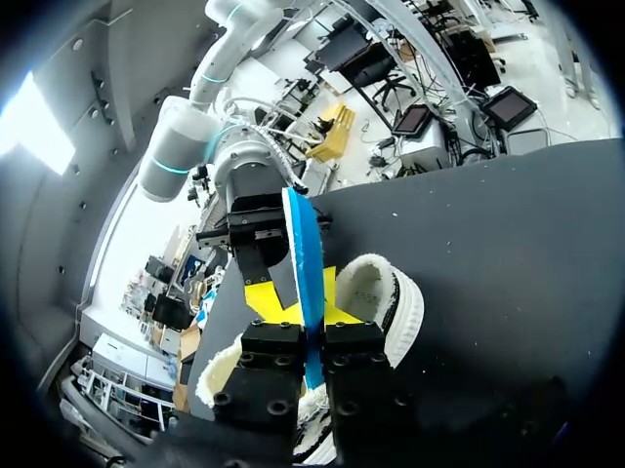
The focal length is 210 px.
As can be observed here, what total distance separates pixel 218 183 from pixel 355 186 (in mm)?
196

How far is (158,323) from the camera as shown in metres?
2.827

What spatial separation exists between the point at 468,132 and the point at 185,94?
5.522 meters

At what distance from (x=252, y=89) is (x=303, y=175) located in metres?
4.948

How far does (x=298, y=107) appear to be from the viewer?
5366 mm

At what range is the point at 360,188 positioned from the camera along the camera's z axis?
28.8 centimetres

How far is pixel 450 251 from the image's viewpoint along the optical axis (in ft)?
0.487

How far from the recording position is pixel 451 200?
16.8 centimetres

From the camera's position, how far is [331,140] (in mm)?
2063

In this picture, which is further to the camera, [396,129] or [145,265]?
[145,265]

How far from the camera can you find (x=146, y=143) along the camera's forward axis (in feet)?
9.947

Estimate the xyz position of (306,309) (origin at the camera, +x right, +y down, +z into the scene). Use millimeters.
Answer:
(-4, 37, 90)

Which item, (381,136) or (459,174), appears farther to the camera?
(381,136)

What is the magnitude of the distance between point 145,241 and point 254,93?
4818mm

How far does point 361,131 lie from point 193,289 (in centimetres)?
222.4

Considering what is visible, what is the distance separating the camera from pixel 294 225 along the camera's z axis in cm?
9.2

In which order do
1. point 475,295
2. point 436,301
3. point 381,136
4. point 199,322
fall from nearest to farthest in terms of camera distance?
1. point 475,295
2. point 436,301
3. point 199,322
4. point 381,136

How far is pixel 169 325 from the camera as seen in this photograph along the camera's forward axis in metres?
2.481

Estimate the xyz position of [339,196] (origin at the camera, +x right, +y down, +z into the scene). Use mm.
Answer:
(39, -51, 321)

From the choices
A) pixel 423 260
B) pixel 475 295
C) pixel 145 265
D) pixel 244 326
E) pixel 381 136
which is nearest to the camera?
pixel 475 295

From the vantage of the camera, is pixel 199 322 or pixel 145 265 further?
pixel 145 265

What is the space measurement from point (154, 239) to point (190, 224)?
0.939 meters

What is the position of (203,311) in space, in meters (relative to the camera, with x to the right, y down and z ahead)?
(-0.740, 0.555, 1.156)
